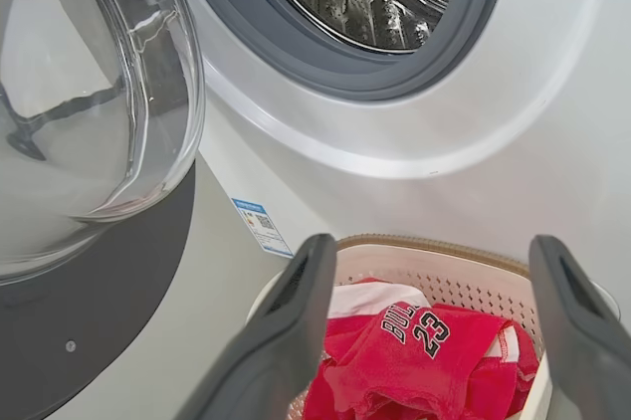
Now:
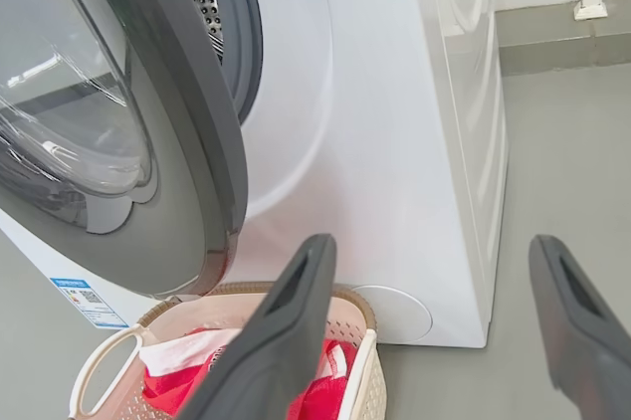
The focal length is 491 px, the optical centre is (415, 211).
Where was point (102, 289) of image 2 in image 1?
[278, 214]
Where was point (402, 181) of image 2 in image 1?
out of view
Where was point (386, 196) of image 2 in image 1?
[612, 173]
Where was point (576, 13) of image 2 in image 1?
out of view
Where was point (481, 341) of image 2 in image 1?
out of view
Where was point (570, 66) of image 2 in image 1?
out of view
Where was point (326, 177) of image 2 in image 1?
[543, 141]
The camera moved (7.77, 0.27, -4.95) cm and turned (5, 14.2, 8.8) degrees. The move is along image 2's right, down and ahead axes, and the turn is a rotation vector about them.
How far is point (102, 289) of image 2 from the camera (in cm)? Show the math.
Same point in image 1: (278, 214)
Lens distortion: small
Without the rotation = (278, 214) rotated by (-5, -14.2, -8.8) degrees = (139, 293)
Disparity in x = 139 - 102 = 37 px
Pixels from centre = 139 - 415 = -276 px
Depth = (focal length * move right - pixels from centre * move ahead) / disparity = (491 * 7.77 - (-276) * (-4.95)) / 37 = (3815.07 - 1366.2) / 37 = 2448.87 / 37 = 66.2 cm
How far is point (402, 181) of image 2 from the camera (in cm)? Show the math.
Same point in image 1: out of view, so can't triangulate
Estimated depth ~ 44.3 cm
